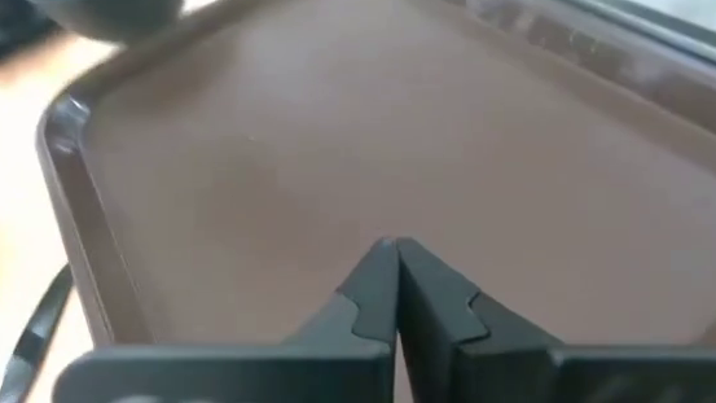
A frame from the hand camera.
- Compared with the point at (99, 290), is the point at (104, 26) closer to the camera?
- no
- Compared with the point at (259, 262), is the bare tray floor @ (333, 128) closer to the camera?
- no
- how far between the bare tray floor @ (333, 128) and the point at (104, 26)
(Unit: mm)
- 235 millimetres
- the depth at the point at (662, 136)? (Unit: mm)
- 245 millimetres
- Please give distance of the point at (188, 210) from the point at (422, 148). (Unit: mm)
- 162 millimetres
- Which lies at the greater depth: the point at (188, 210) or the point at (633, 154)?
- the point at (188, 210)
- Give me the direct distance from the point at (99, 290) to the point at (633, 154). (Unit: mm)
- 321 millimetres
